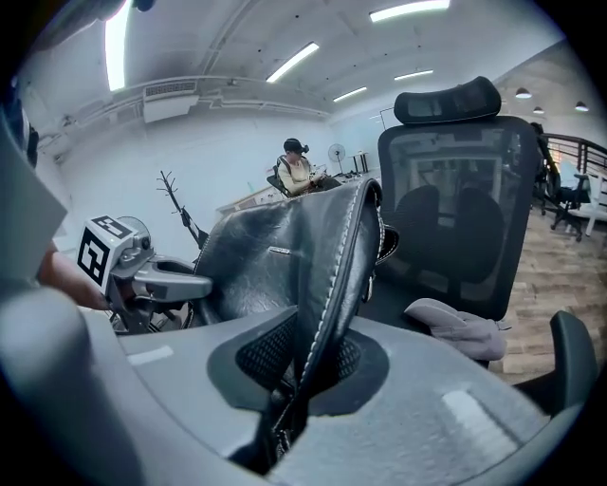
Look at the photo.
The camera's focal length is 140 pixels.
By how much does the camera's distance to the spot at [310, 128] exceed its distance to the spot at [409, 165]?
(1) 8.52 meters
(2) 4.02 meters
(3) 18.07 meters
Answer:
(2)
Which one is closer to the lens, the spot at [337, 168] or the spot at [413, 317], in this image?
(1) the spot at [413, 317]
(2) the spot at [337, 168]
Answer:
(1)
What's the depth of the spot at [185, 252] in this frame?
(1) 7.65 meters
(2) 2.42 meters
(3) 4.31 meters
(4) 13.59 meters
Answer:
(2)
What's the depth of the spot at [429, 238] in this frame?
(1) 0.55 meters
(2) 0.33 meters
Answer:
(2)
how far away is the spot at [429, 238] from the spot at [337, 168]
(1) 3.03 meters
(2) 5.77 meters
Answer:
(2)
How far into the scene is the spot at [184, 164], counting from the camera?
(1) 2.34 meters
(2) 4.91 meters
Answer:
(1)
